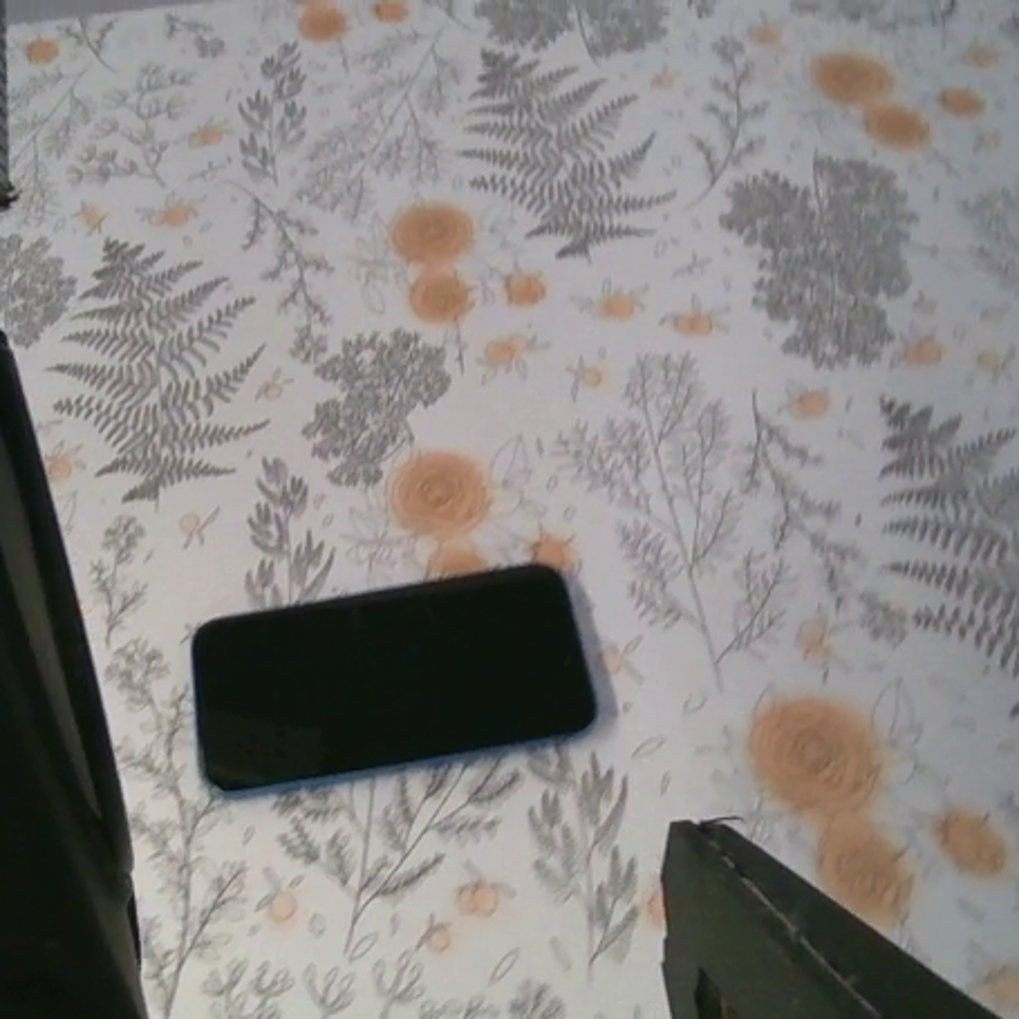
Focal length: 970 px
Please work out how wide the bare phone is.
Approximately 67mm.
What's the span of the bare phone along its longest direction?
Approximately 145mm.
